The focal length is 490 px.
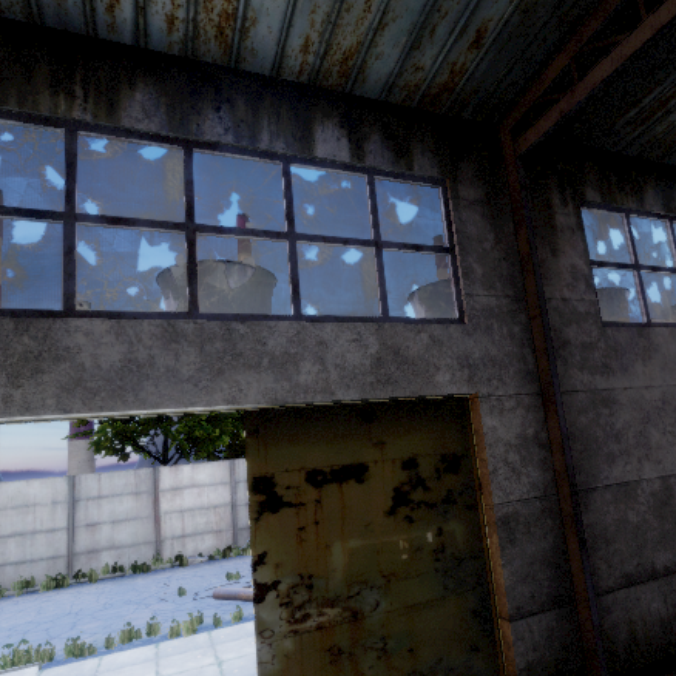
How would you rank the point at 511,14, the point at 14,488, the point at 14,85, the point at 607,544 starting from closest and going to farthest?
the point at 14,85 → the point at 511,14 → the point at 607,544 → the point at 14,488

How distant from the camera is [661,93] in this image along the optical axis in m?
7.04

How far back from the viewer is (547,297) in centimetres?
690

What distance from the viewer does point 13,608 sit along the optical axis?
1512cm

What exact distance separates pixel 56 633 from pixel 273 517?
408 inches

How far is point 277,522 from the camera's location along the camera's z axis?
517 centimetres

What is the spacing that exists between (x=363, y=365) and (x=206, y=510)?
1712 cm

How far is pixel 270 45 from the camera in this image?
5.91 meters

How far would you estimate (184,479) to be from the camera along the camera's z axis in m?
20.5

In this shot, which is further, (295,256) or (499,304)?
(499,304)

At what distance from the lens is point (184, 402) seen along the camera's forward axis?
4.99 meters

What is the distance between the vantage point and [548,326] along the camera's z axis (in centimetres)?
645

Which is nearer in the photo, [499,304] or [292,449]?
[292,449]

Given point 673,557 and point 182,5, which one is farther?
point 673,557

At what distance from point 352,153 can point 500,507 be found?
4.80 m

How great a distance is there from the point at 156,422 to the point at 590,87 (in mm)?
21153

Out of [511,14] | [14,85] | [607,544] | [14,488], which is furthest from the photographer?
[14,488]

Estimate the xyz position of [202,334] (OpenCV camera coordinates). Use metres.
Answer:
(-1.35, -0.02, 5.22)

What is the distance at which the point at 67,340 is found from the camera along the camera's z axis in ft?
15.8

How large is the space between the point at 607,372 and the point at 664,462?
1.62m

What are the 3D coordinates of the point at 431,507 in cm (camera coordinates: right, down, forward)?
(114, 204, 576)

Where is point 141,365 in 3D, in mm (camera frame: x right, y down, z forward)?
(-1869, 280, 4957)

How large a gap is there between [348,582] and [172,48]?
620 centimetres
